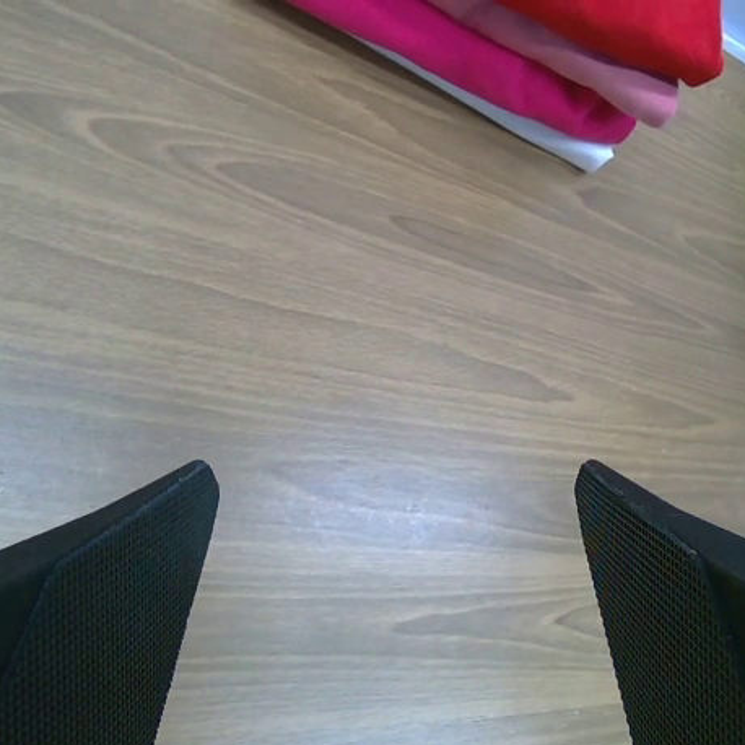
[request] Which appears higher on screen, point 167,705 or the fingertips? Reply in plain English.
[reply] The fingertips are higher in the image.
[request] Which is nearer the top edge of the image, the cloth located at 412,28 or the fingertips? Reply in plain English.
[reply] The cloth located at 412,28 is closer to the top edge than the fingertips.
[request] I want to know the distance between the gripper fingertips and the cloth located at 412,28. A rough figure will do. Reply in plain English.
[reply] The separation between the fingertips and the cloth located at 412,28 measures 29 cm.
